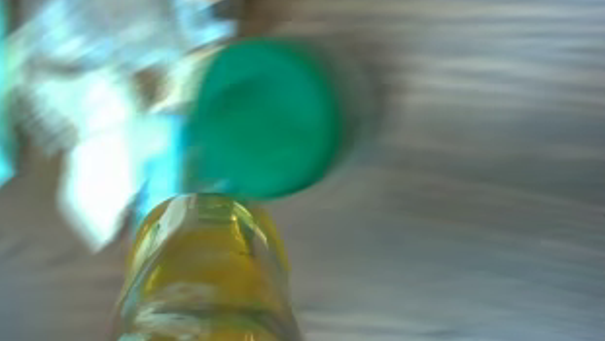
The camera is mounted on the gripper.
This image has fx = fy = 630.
**Question:** Can you tell how far the spot at (x=366, y=205) is from the camera (cm)?
**Answer:** 33.0

**Question:** What's the distance from my viewpoint to the spot at (x=409, y=219) (cm)?
**Answer:** 32.3

**Question:** Guess how far the spot at (x=456, y=318) is from the lens. In cm, please.
**Answer:** 32.1

**Question:** which one is more distant the spot at (x=82, y=131) or the spot at (x=487, y=34)
**Answer:** spot at (x=82, y=131)

**Question:** Distance of the spot at (x=584, y=314) from the lens (cm)?
**Answer:** 29.8

